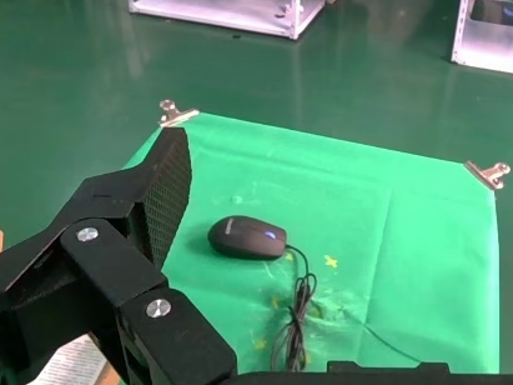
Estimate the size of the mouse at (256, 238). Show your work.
Physical span ~ 11.3 cm
Opposite edges: (209, 232), (286, 243)
Span in pixels = sqrt((286 - 209)**2 + (243 - 232)**2) = 78 px
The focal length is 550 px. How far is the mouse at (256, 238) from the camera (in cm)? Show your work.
Depth = focal length * physical span / span in pixels = 550 * 11.3 / 78 = 79.7 cm
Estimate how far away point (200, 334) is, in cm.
8.2
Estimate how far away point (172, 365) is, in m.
0.08
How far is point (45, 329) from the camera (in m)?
0.10
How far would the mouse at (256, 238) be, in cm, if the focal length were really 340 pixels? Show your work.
Depth = focal length * physical span / span in pixels = 340 * 11.3 / 78 = 49.3 cm
